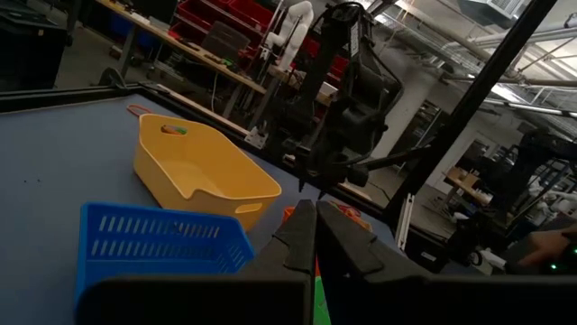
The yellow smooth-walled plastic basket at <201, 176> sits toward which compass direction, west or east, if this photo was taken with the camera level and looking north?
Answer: west
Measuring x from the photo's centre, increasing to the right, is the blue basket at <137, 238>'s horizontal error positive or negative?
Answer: negative
